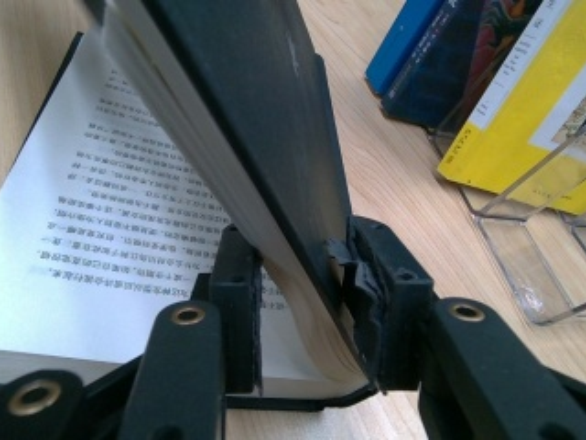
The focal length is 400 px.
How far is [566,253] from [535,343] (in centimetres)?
10.3

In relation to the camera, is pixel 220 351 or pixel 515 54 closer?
pixel 220 351

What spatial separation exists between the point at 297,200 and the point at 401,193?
0.655ft

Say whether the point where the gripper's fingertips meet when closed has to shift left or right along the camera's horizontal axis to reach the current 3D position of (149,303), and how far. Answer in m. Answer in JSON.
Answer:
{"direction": "left", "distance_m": 0.052}

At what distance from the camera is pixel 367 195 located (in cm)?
25.4

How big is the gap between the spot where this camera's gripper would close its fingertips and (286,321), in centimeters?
4.7

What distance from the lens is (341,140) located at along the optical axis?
0.28 metres

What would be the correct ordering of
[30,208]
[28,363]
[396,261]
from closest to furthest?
[396,261] < [28,363] < [30,208]

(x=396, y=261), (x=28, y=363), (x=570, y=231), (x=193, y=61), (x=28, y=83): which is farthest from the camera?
(x=570, y=231)

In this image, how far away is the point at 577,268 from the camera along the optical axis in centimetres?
29.5

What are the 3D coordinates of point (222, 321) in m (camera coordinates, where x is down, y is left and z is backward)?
(0.018, 0.013, -0.071)

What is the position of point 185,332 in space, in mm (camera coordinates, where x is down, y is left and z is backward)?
(19, 18, -65)

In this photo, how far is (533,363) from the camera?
6.0cm

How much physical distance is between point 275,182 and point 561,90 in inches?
10.19

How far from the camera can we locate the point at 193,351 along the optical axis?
61 mm

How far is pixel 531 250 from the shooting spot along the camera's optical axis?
28.4 cm

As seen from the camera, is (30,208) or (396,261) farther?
(30,208)

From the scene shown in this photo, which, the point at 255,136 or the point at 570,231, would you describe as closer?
the point at 255,136

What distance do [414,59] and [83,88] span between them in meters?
0.22

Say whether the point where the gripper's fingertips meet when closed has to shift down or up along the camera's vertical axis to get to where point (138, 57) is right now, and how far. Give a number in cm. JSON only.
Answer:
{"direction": "up", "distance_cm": 2.9}

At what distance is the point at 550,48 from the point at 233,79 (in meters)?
0.24

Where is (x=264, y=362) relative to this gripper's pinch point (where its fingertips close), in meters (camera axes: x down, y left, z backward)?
(0.040, 0.012, -0.018)

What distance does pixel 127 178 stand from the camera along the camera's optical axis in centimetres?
16.2

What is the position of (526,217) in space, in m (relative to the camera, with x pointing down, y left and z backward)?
(-0.002, -0.163, -0.287)

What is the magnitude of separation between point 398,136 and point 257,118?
258 millimetres

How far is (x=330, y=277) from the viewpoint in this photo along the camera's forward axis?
3.54 inches

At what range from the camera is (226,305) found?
0.245 feet
